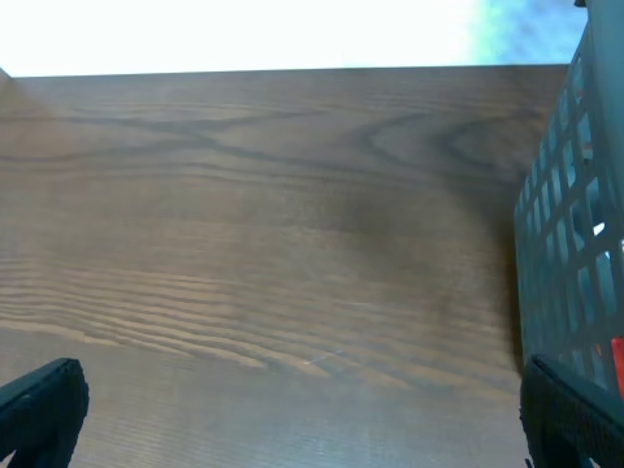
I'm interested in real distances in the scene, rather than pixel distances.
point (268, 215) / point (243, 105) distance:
15.4 cm
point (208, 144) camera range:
50.1 cm
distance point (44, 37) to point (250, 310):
44.5 cm
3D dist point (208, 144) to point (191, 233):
11.4 cm
